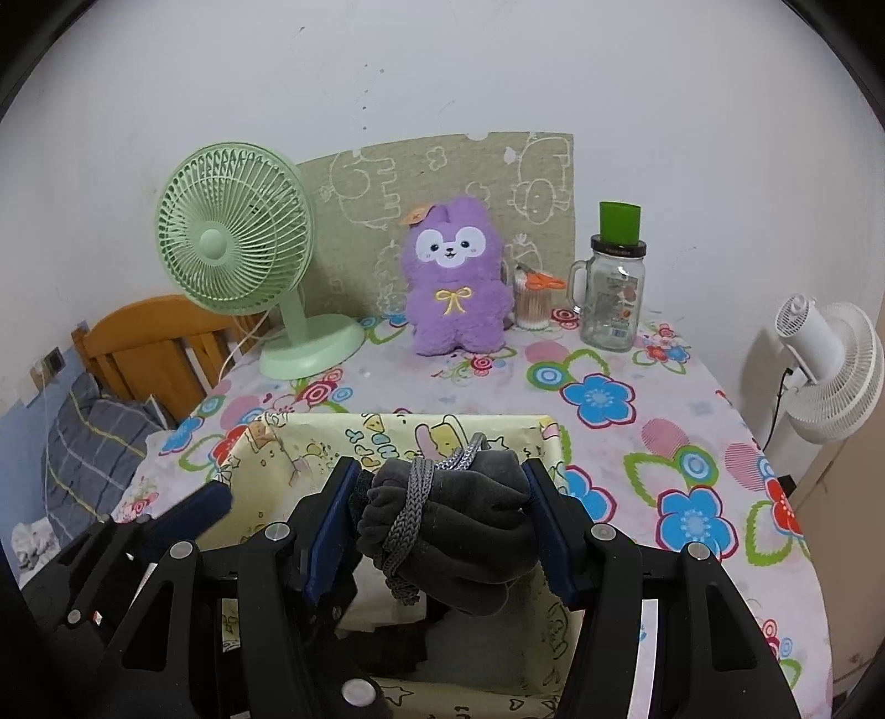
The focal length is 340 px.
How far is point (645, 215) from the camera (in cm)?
42.0
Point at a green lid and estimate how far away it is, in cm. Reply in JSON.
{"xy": [620, 224], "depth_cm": 32.3}
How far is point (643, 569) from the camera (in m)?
0.062
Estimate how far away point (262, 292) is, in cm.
35.0
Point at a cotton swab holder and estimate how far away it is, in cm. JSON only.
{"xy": [534, 310], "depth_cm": 45.6}
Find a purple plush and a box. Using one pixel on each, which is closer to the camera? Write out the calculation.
Purple plush: pixel (454, 282), depth ≈ 40.5 cm
Box: pixel (310, 443), depth ≈ 21.5 cm
Comparison: 21.5 < 40.5
Answer: box
